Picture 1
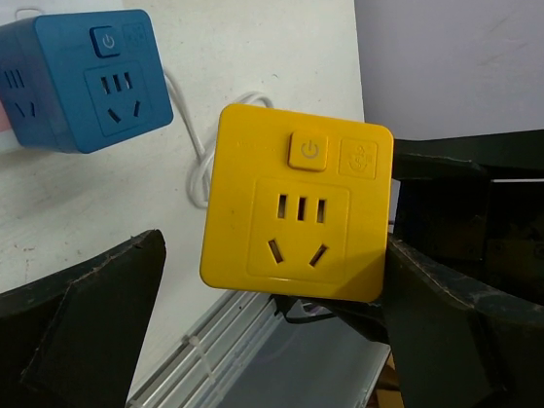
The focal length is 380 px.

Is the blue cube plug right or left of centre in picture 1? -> left
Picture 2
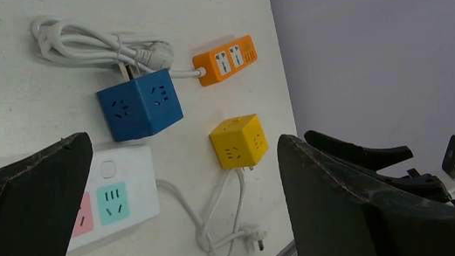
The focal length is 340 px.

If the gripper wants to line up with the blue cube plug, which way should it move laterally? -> left
